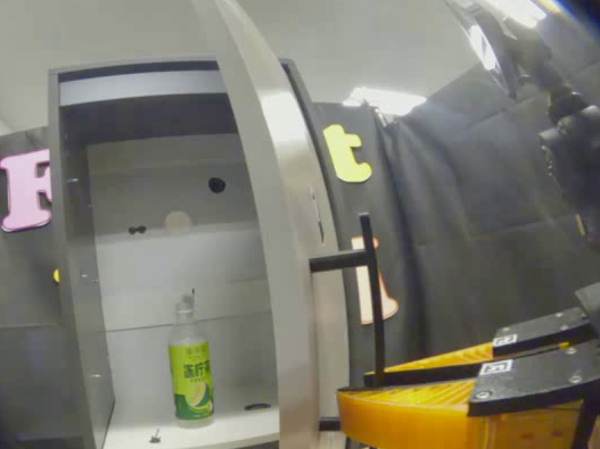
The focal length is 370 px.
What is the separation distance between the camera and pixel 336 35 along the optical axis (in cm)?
244.2

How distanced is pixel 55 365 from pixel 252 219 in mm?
769

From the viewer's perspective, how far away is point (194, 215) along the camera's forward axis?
0.80 m

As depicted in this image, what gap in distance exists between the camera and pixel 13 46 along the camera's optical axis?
5.697 feet

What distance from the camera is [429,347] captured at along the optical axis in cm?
115.1

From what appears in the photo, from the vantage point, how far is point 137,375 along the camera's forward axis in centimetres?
65.9

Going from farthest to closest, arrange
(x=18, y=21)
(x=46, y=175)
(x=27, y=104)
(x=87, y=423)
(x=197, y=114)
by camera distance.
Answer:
(x=27, y=104) > (x=18, y=21) > (x=46, y=175) > (x=197, y=114) > (x=87, y=423)

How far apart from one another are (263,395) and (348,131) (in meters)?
1.05

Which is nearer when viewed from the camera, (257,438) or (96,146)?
(257,438)

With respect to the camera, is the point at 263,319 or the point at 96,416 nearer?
the point at 96,416

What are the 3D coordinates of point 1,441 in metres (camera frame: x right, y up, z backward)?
(-0.858, -0.782, -0.648)

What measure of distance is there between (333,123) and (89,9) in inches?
73.91

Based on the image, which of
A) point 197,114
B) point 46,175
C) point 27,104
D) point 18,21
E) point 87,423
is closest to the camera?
point 87,423

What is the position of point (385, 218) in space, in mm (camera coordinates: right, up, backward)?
(305, 31, -1264)

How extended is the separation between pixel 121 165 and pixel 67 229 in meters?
0.40

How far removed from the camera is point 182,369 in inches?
19.78

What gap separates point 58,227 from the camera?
39.1 cm

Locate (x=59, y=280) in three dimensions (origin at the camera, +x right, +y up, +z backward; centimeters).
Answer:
(-29.6, -7.5, -37.6)

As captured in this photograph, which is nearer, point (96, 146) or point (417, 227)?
point (96, 146)

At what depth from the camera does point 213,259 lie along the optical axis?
2.589ft

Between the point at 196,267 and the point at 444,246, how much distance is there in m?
0.89

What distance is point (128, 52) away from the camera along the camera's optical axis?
7.689 ft

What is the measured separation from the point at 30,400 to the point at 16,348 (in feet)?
0.66
